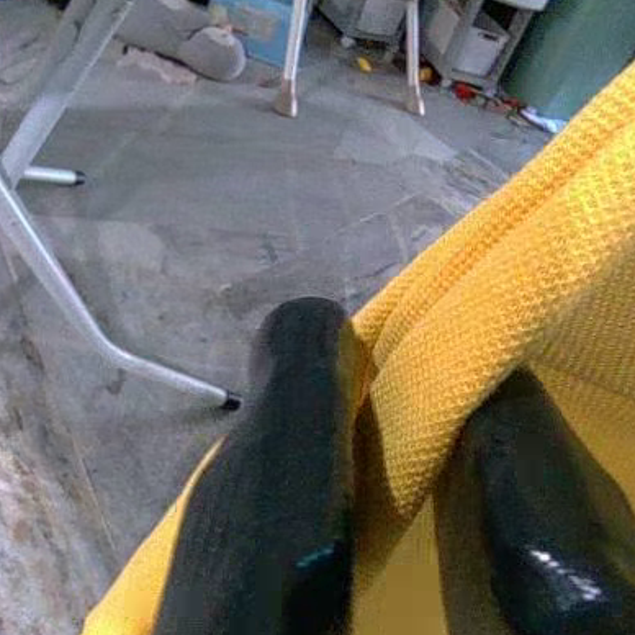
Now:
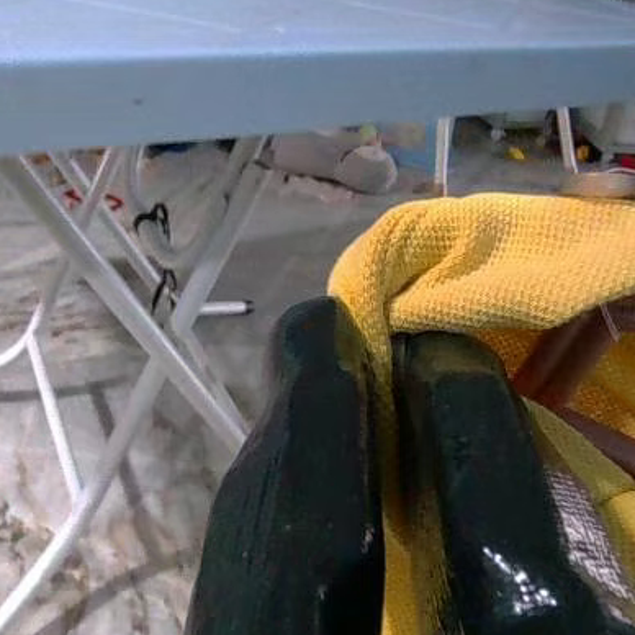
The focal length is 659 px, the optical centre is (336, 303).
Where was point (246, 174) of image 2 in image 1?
[101, 1]
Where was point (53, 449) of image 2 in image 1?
out of view
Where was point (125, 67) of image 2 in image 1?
out of view
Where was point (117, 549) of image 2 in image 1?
out of view
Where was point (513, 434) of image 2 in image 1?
on the gripper
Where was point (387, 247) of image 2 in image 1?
moved
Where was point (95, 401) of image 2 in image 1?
out of view
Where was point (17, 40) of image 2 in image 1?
out of view
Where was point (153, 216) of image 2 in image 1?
out of view
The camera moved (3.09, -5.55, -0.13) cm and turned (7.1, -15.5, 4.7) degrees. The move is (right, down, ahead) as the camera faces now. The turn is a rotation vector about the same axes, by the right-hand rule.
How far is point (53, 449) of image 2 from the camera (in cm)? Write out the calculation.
In image 1: out of view, so can't triangulate
Depth by eye: about 100.6 cm
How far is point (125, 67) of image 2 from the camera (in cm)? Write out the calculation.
In image 1: out of view, so can't triangulate
Depth by eye: about 32.0 cm
